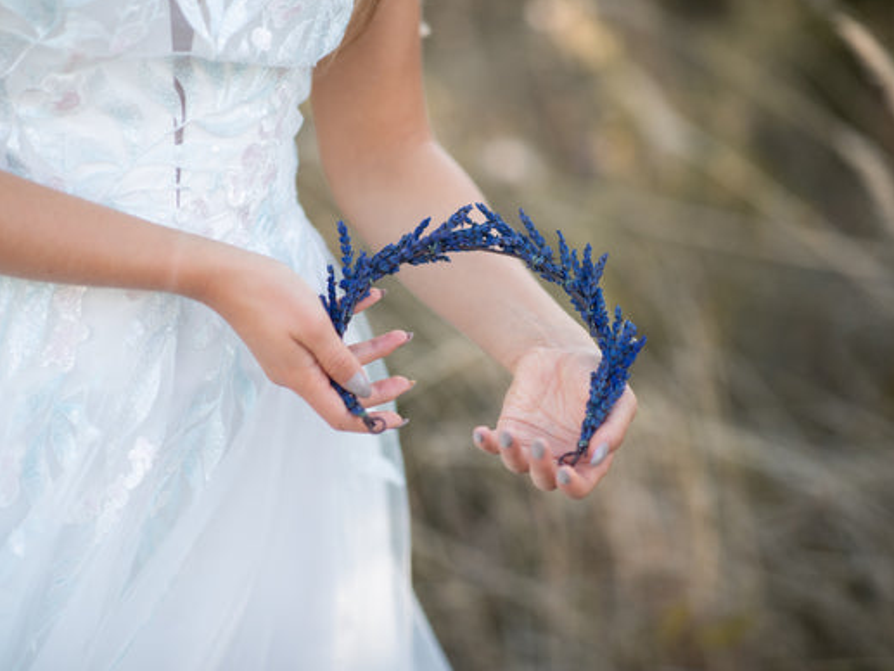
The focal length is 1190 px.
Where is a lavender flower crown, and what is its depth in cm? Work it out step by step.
Position in the image: (502, 244)
Endpoints: (339, 244), (644, 341)
Span in pixels = √((644 - 339)² + (341 - 244)²) = 320 px
Actual span ≈ 19.5 cm
Distance from the camera = focal length × actual span / span in pixels = 1190 × 19.5 / 320 = 72.5 cm
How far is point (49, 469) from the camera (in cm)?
74.5
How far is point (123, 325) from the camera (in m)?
0.767
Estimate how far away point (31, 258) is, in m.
0.686
